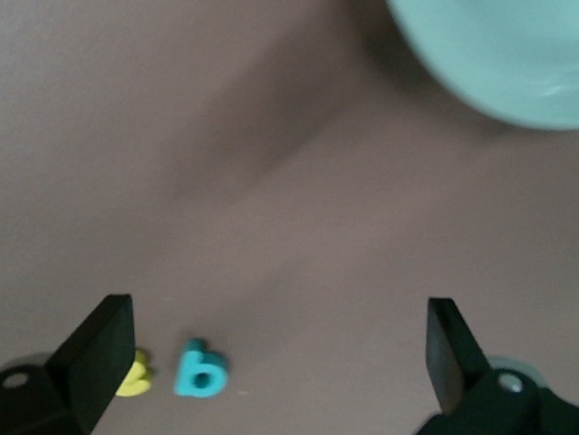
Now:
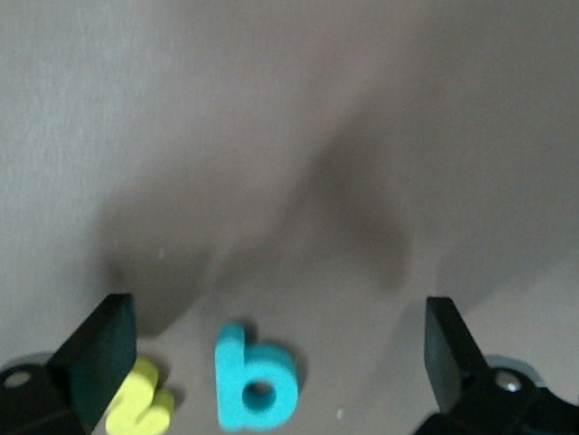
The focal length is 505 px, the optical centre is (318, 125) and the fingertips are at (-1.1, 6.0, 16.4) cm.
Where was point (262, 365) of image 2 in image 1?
[209, 365]
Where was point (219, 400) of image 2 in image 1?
[178, 379]
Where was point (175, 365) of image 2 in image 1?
[156, 355]
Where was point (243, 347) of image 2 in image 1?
[201, 354]
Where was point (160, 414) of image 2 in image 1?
[144, 382]
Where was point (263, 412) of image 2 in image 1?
[204, 388]
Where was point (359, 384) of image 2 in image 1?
[260, 379]
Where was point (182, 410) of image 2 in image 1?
[155, 380]
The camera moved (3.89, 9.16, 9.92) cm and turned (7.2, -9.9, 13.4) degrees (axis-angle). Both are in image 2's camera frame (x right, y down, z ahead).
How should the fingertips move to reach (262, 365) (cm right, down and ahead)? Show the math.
In image 1: (209, 365)
Lens distortion: small
Without the rotation = (209, 365) rotated by (-7.2, 9.9, -13.4) degrees = (362, 454)
Disparity in x = 362 - 262 = 100 px
Pixels from centre = 362 - 318 = 44 px
Depth = (focal length · move right - pixels from centre · move ahead) / disparity = (505 · 3.89 - 44 · 9.92) / 100 = (1964.45 - 436.48) / 100 = 1527.97 / 100 = 15.3 cm
Right of the camera = (x - centre x) · depth / focal length = (262 - 318) · 15.3 / 505 = -1.7 cm
Down from the camera = (y - centre y) · depth / focal length = (365 - 125) · 15.3 / 505 = 7.3 cm
From the fingertips = (right, down, depth) - fingertips = (-1.7, 7.3, 15.3) - (-1.1, 6.0, 16.4) = (-0.6, 1.3, -1.1) cm
Would the fingertips close on that exact spot? maybe
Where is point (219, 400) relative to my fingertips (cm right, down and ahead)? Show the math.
In image 1: (178, 379)
Lens distortion: small
Without the rotation = (178, 379) rotated by (-7.2, 9.9, -13.4) degrees = (334, 474)
Disparity in x = 334 - 219 = 115 px
Pixels from centre = 334 - 318 = 16 px
Depth = (focal length · move right - pixels from centre · move ahead) / disparity = (505 · 3.89 - 16 · 9.92) / 115 = (1964.45 - 158.72) / 115 = 1805.73 / 115 = 15.7 cm
Right of the camera = (x - centre x) · depth / focal length = (219 - 318) · 15.7 / 505 = -3.1 cm
Down from the camera = (y - centre y) · depth / focal length = (400 - 125) · 15.7 / 505 = 8.5 cm
From the fingertips = (right, down, depth) - fingertips = (-3.1, 8.5, 15.7) - (-1.1, 6.0, 16.4) = (-2.0, 2.5, -0.7) cm
Would the fingertips close on that exact spot? no
